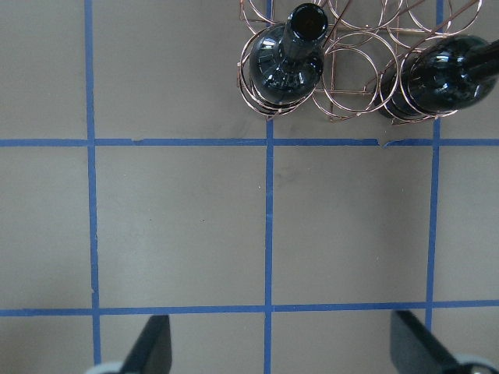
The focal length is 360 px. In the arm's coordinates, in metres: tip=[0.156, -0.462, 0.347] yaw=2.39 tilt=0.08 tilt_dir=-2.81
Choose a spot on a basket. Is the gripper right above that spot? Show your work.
Basket: at (352, 86)
Going straight down, the gripper lands at: (252, 222)
Offset right in the image ~ 0.141 m
Offset up in the image ~ 0.187 m
Image right, in the arm's axes = (cos(yaw), sin(yaw)) = (cos(2.39), sin(2.39)) = (-0.731, 0.683)
Image up, in the arm's axes = (-sin(yaw), cos(yaw)) = (-0.683, -0.731)
Move = offset right * image right + offset up * image up = 0.141 * (-0.731, 0.683) + 0.187 * (-0.683, -0.731) = (-0.231, -0.040) m
Goal = tip + move = (0.156, -0.462) + (-0.231, -0.040) = (-0.075, -0.502) m
Length of the move = sqrt((-0.231)**2 + (-0.040)**2) = 0.234 m
Lined up (within 0.02 m)? 0.234 >= 0.02, so no
